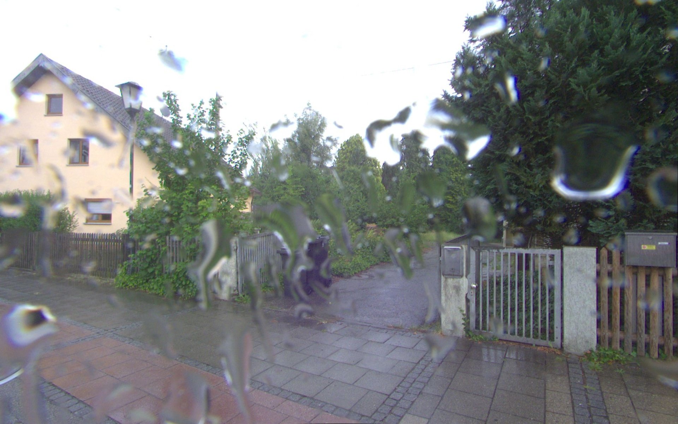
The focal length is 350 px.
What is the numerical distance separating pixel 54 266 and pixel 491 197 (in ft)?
35.0

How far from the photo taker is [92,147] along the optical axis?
1581 cm

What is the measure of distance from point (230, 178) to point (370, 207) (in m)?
13.8

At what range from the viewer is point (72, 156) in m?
16.1

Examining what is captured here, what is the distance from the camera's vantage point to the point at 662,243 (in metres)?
3.19

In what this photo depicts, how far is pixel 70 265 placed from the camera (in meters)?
8.83

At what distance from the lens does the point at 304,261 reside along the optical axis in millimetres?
6569

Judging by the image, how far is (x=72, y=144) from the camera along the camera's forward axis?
1610cm

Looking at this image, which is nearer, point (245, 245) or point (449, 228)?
point (245, 245)

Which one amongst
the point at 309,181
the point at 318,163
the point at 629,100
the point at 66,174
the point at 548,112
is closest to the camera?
the point at 629,100

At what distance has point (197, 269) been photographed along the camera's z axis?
6524 millimetres

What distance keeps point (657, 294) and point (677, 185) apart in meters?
1.46

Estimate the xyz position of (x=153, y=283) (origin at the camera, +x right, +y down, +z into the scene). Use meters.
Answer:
(-3.65, 1.23, 6.83)

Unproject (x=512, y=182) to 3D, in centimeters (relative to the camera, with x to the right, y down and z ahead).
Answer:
(209, -42, 417)

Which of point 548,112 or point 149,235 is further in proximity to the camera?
point 149,235

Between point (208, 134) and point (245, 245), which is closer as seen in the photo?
point (245, 245)

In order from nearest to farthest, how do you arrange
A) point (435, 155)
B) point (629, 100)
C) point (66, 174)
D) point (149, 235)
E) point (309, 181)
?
point (629, 100) → point (149, 235) → point (309, 181) → point (66, 174) → point (435, 155)

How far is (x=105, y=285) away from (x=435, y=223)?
34402 mm

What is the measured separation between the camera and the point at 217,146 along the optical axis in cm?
788

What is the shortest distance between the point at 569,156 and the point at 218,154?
606 centimetres

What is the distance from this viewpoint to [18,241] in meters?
9.92

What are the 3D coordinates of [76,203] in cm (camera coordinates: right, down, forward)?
(-1203, -67, 1587)

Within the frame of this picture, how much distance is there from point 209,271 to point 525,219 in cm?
532
